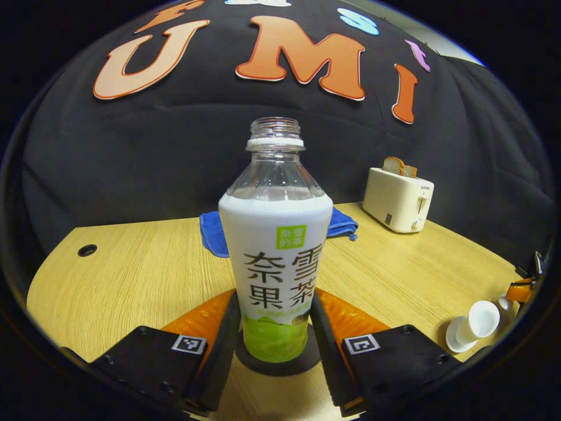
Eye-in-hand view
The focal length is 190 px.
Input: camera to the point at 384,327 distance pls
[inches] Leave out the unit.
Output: 3.0
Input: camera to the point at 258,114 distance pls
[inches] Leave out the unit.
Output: 15.9
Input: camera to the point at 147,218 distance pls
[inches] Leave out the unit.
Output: 16.1
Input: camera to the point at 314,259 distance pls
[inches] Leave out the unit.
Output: 3.7
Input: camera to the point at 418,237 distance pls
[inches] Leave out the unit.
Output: 17.1
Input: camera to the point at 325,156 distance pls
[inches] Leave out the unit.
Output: 20.8
